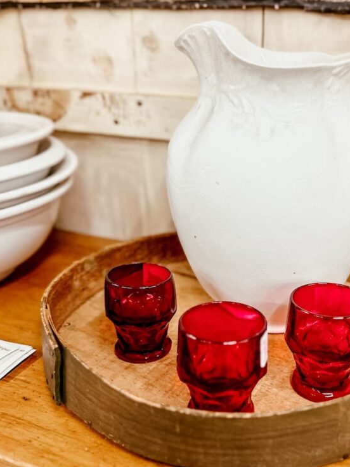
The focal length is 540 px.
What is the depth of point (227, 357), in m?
0.474
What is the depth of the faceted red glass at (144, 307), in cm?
58.3
